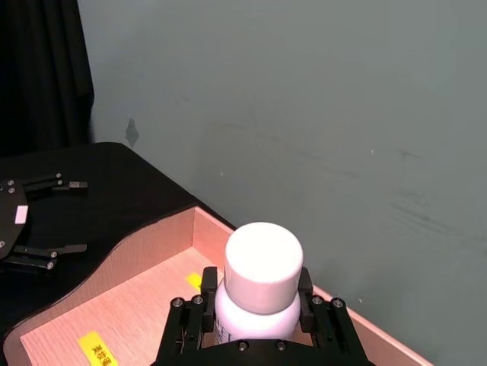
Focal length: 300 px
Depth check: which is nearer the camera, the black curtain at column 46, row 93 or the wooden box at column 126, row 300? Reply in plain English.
It's the wooden box.
